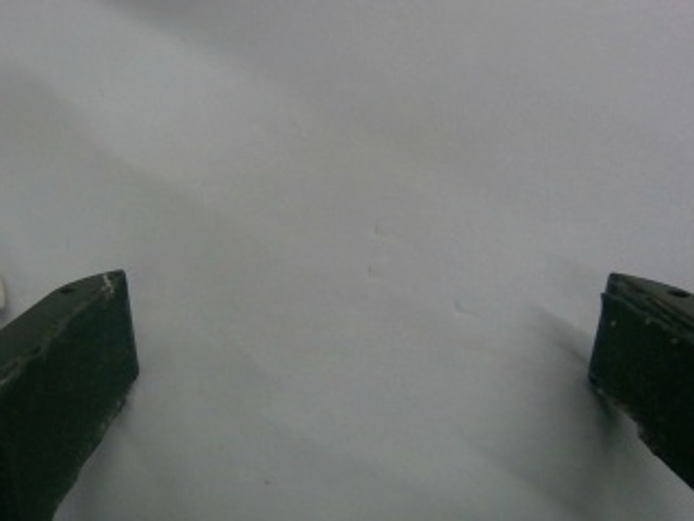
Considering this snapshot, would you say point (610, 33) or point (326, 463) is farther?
point (610, 33)

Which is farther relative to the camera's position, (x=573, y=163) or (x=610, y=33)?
(x=610, y=33)

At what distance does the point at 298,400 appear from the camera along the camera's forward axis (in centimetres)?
9.7

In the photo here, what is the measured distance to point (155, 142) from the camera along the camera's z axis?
12.3cm

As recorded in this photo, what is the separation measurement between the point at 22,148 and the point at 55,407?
3.51 inches

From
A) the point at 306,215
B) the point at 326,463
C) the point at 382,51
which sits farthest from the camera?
the point at 382,51

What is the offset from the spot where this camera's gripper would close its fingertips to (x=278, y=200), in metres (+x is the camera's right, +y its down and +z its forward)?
(-0.019, -0.021, 0.004)

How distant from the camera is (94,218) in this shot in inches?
4.40

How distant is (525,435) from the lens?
97 mm

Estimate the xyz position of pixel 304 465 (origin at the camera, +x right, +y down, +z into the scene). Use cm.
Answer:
(-0.8, 4.0, 9.2)

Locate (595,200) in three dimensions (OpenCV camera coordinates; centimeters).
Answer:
(6.2, -1.5, 12.2)

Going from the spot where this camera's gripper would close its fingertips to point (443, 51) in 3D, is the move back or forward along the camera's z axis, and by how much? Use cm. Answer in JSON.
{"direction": "forward", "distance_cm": 3.1}

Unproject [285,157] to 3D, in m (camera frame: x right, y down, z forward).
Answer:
(-0.016, -0.027, 0.123)

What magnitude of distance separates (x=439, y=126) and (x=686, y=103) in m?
0.07

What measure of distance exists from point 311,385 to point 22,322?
0.06m

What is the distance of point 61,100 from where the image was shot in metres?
0.13

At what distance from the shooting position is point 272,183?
0.390 feet

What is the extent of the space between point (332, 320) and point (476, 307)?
3.2 cm

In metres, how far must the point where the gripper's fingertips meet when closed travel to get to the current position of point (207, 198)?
0.04

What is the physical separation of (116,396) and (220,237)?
0.150 feet

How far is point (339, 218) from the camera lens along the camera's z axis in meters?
0.12

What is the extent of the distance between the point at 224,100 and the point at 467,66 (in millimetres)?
72

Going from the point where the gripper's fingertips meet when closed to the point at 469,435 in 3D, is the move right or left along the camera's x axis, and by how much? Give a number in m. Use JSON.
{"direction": "right", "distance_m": 0.022}

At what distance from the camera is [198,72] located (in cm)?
13.4

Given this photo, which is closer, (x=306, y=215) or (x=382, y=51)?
(x=306, y=215)

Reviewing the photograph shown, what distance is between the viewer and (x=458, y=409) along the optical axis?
0.323 feet

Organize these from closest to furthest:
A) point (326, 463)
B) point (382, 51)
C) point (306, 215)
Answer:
point (326, 463), point (306, 215), point (382, 51)
